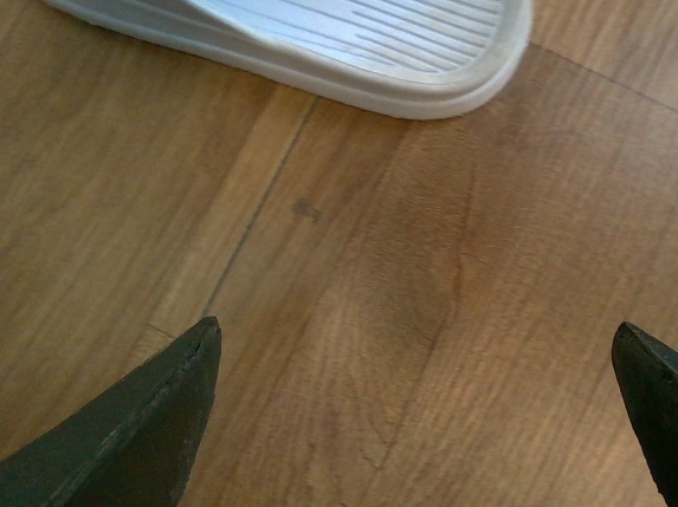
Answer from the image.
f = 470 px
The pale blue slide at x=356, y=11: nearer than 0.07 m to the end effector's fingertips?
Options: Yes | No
No
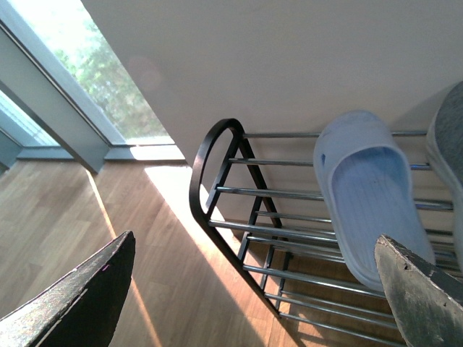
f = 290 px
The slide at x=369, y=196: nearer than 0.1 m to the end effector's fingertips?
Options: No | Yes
No
